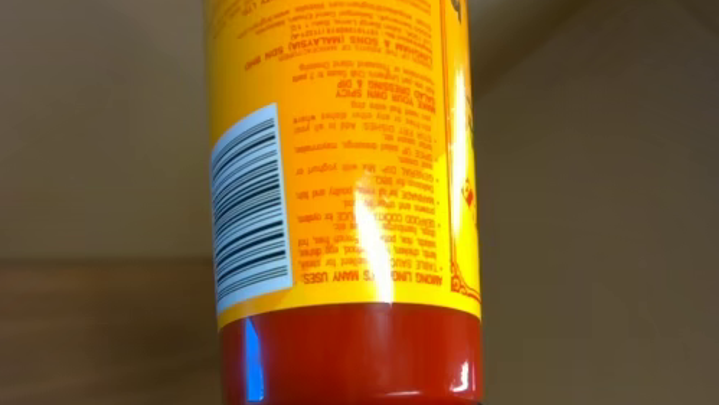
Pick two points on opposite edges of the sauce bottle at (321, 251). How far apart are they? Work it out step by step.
Real size ~ 4.5 cm
Edges: (214, 256), (475, 246)
Size in the image = sqrt((475 - 214)**2 + (256 - 246)**2) = 261 px
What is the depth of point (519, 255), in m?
0.675
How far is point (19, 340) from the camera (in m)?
0.302
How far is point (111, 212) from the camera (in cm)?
36.8
